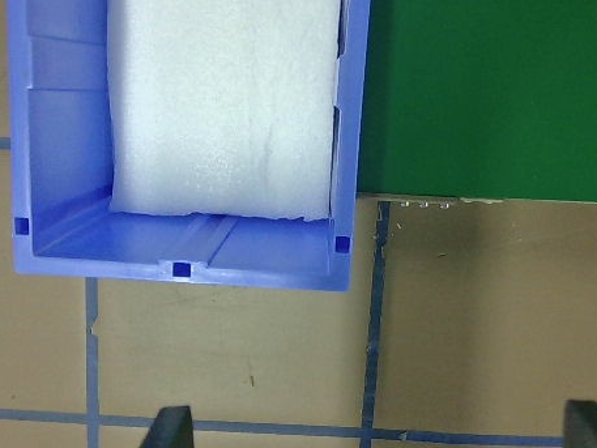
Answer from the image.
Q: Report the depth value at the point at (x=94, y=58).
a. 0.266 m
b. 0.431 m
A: b
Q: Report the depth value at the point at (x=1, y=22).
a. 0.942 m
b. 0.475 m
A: b
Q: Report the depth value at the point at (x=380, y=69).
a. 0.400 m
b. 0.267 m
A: a
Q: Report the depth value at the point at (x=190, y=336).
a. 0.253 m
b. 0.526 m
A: b
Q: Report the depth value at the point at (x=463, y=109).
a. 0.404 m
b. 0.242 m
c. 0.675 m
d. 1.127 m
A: a
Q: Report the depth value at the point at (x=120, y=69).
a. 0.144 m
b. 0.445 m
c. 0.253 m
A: b
